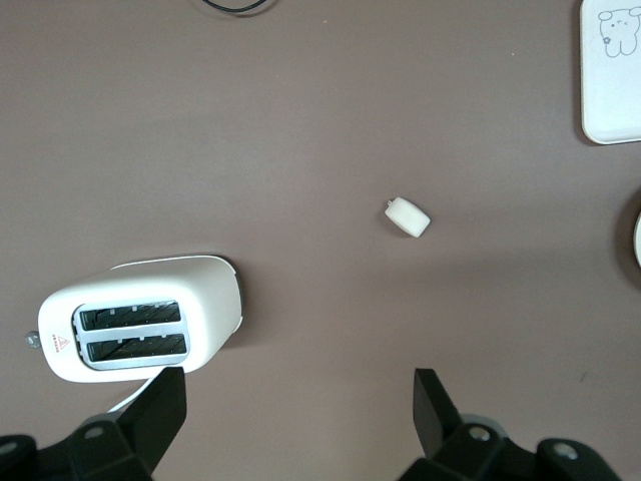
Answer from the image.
How much distance separates the camera from the point at column 91, row 356?
A) 1051 millimeters
B) 484 millimeters
Answer: B
I need to know which is nearer the camera, the bun at column 408, row 216 or the toaster at column 140, row 326.
A) the toaster
B) the bun
Answer: A
Which is the more distant of the point at column 74, row 349 and the point at column 15, row 312?
A) the point at column 15, row 312
B) the point at column 74, row 349
Answer: A
How far does the camera sit from the point at column 34, row 273?
A) 262 millimeters
B) 625 millimeters
C) 170 millimeters
D) 405 millimeters
Answer: B
Give the depth of the point at column 339, row 308 relative to the camera.
A) 608 millimeters
B) 1185 millimeters
Answer: A
what is distance of the point at column 294, row 202 to the camera
A) 344 millimeters
B) 593 millimeters
Answer: B
